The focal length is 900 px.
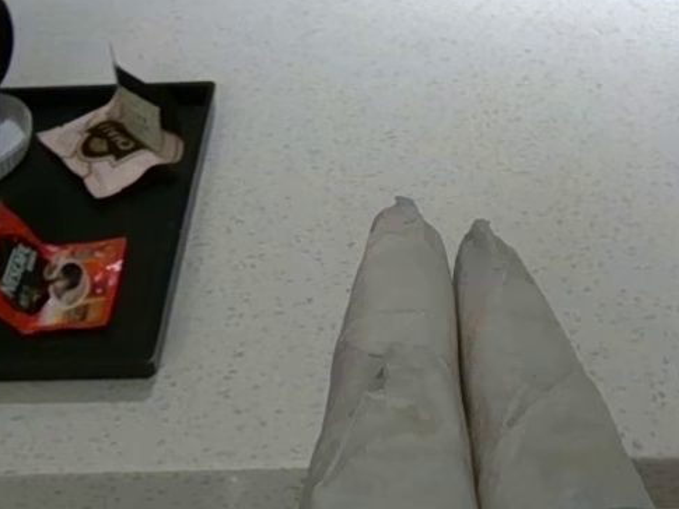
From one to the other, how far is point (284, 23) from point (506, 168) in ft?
0.703

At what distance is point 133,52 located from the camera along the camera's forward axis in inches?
23.70

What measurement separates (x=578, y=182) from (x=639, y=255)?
62mm

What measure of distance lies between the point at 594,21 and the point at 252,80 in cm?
23.6

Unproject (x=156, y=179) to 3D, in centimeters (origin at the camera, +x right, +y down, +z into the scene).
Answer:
(-9.9, -4.0, 49.9)

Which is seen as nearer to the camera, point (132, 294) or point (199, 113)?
point (132, 294)

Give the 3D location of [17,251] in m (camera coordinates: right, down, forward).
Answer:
(-0.150, -0.001, 0.428)

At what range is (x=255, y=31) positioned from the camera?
618 millimetres

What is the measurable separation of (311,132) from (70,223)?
0.143 meters

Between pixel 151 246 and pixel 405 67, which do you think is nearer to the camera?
pixel 151 246

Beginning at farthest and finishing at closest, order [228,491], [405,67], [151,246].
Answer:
[405,67] → [151,246] → [228,491]

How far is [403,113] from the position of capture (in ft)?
1.761

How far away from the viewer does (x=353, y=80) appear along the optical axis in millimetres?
566

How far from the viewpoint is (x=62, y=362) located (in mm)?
389

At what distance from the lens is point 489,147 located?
509mm

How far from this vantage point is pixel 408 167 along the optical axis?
0.497 metres

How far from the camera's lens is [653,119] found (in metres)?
0.523

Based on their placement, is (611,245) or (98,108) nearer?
(611,245)

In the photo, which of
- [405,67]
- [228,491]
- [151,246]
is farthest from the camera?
[405,67]

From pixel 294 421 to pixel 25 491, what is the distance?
0.364 feet

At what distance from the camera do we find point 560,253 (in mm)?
438

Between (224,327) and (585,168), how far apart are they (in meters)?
0.218

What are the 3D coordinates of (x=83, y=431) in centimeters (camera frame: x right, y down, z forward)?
(-10.5, 7.3, 36.8)
